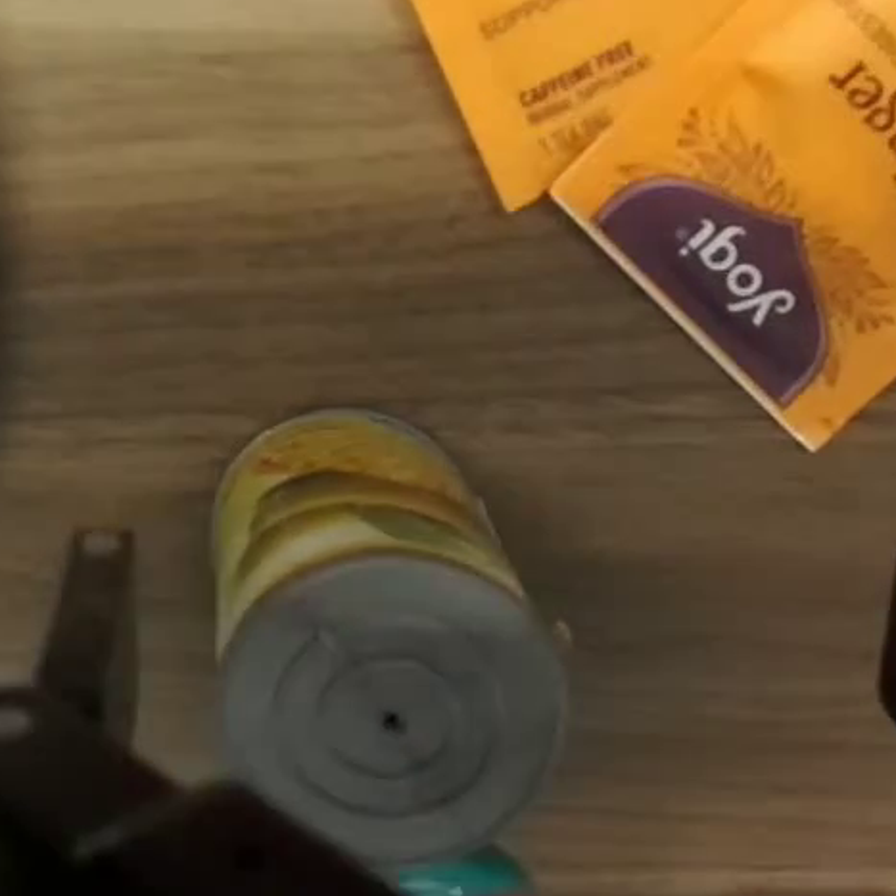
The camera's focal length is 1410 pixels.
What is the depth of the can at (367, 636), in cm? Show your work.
Actual span ≈ 4.0 cm
Edge pixels: (215, 643), (562, 629)
Apparent span = √((562 - 215)² + (643 - 629)²) = 347 px
Distance = focal length × actual span / apparent span = 1410 × 4.0 / 347 = 16.3 cm
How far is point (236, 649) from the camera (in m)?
0.164
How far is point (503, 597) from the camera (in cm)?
16.2
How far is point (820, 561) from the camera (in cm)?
24.3
